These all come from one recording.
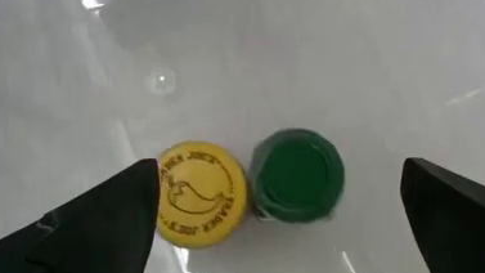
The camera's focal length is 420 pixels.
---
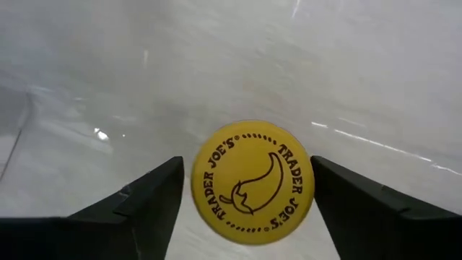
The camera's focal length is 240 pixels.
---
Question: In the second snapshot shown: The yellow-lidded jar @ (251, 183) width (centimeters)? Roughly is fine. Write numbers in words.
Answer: Five centimetres

